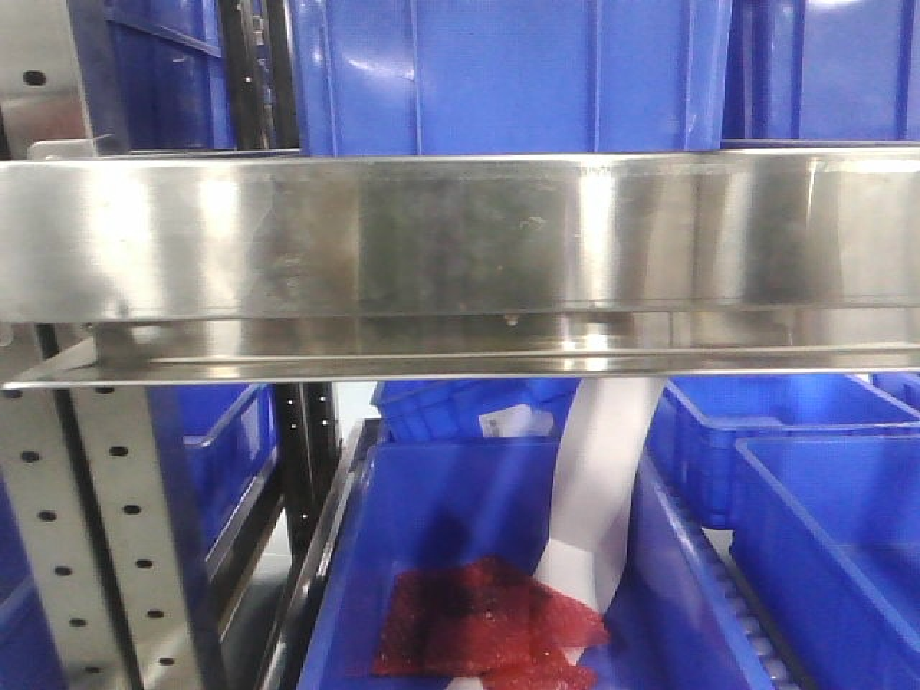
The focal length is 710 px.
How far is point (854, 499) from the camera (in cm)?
95.9
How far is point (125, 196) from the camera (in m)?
0.300
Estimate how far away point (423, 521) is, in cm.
94.4
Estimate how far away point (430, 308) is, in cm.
31.3
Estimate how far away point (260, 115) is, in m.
1.031
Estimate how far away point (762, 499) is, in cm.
87.3
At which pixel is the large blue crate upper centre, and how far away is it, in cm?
(371, 76), 54.5 cm
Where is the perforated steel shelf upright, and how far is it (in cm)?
(99, 463), 49.5 cm
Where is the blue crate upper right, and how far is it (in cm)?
(798, 72), 66.5 cm
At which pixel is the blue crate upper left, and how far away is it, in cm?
(154, 74), 88.3 cm
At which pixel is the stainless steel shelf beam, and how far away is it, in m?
(253, 266), 0.306 m
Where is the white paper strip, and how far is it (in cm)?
(603, 433), 89.3 cm
